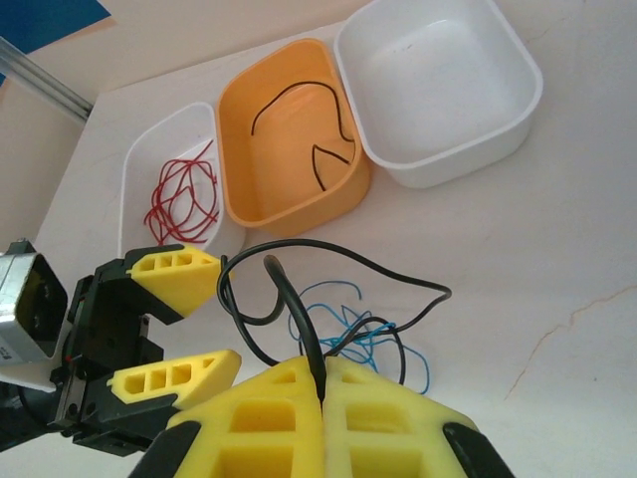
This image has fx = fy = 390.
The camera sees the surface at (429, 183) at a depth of 0.391 meters.
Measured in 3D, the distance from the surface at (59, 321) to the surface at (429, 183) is 0.326 meters.
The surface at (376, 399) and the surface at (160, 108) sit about 0.740 meters from each other.
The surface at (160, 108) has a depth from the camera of 0.698 meters.
